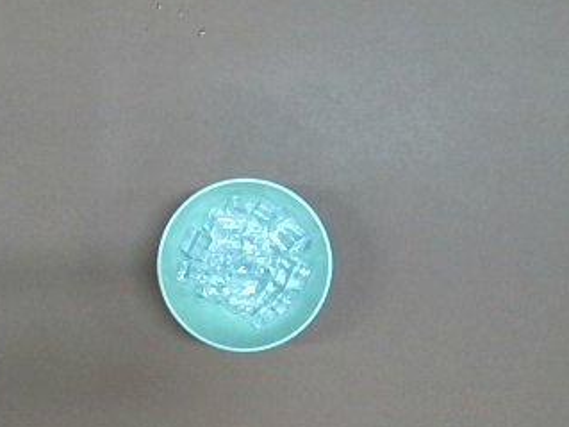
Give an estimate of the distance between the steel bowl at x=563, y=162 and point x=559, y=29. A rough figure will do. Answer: I don't see the steel bowl anywhere in the frame.
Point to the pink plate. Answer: I don't see a pink plate.
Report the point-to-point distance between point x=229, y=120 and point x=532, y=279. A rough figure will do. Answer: The real-world distance between point x=229, y=120 and point x=532, y=279 is approximately 11 inches.
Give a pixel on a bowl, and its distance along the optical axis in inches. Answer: x=247, y=268, 22 inches
